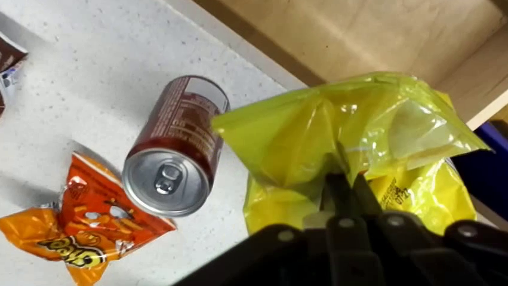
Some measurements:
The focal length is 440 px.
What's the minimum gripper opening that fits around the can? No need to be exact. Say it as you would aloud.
Five centimetres.

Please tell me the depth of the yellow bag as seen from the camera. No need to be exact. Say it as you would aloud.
Sixteen centimetres.

